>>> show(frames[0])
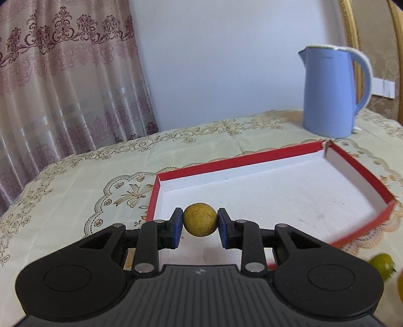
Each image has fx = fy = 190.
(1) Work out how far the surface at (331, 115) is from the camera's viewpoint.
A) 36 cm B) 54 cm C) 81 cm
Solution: A)
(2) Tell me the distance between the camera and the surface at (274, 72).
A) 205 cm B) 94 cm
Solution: B)
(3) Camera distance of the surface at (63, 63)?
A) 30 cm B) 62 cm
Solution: B)
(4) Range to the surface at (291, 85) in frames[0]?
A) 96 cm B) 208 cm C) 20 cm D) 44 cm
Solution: A)
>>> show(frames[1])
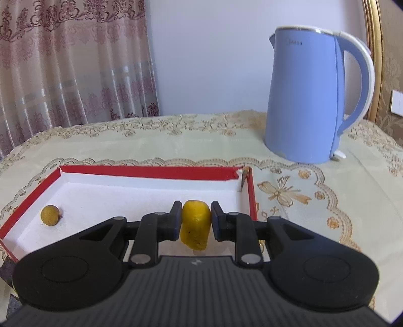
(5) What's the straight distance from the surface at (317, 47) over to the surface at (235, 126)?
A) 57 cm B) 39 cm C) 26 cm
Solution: C)
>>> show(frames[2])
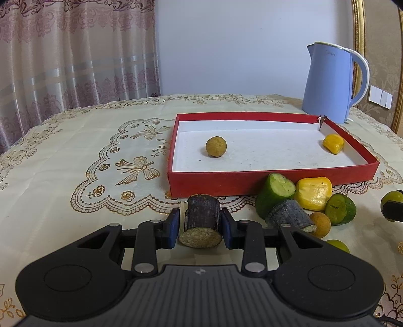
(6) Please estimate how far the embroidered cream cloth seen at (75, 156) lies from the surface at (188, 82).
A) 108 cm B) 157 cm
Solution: A)
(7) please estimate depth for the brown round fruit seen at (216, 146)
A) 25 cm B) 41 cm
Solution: A)
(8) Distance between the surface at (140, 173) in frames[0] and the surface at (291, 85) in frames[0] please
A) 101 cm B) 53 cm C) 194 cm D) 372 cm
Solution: A)
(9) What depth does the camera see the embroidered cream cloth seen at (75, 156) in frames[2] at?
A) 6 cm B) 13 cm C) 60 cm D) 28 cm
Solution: D)
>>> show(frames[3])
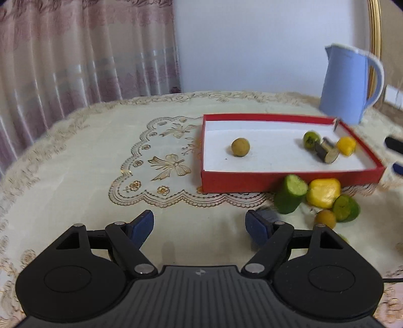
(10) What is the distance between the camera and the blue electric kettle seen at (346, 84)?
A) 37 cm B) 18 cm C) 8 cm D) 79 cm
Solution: A)
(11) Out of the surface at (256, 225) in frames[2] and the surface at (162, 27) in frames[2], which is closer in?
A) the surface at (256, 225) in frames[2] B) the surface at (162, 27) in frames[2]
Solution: A)
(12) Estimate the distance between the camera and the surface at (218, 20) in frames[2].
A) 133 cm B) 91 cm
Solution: B)
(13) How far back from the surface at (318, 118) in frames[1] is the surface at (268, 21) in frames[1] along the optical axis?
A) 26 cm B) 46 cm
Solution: B)
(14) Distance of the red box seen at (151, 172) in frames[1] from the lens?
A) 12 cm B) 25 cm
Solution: B)
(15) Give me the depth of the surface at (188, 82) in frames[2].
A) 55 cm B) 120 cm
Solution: B)
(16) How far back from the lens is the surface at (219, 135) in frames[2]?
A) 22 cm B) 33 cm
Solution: B)
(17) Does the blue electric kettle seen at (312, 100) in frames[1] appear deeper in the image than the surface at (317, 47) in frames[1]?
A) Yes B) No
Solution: A)
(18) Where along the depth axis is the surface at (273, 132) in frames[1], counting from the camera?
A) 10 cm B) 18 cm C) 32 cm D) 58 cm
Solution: C)
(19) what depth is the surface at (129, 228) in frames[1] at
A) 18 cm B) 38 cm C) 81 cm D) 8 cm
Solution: D)
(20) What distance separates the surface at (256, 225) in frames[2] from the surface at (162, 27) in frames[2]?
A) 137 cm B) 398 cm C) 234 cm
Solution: A)
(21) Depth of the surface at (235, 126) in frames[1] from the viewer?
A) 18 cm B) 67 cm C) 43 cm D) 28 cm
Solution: C)
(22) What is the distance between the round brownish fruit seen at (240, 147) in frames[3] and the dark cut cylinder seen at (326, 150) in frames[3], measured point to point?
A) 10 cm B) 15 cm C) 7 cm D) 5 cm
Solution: B)
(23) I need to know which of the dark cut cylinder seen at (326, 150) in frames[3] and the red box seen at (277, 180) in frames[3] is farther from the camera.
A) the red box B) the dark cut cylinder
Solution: B)
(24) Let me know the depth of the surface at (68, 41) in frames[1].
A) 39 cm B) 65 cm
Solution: B)
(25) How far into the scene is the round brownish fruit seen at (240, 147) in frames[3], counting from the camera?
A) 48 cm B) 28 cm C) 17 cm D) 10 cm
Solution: B)
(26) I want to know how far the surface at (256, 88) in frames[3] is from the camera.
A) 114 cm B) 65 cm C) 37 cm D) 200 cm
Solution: A)
